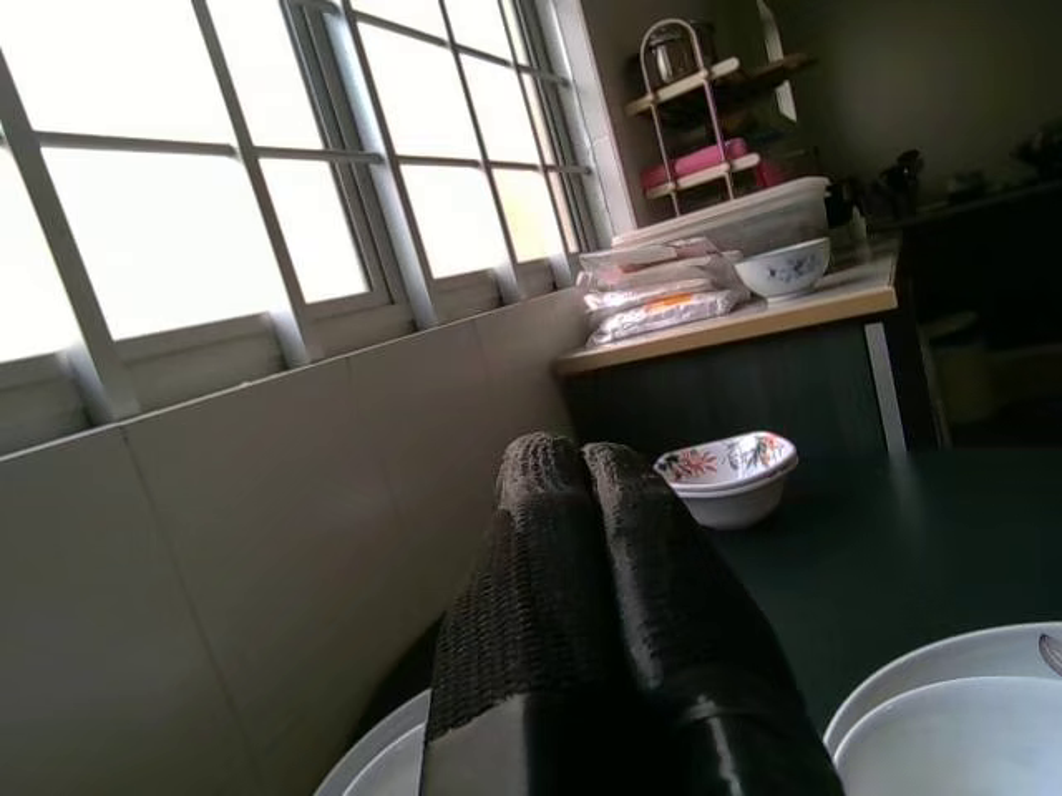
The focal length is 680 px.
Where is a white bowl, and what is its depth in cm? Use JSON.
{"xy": [780, 274], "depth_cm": 80.8}
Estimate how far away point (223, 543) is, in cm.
44.5
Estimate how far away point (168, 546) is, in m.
0.414
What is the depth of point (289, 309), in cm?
61.0
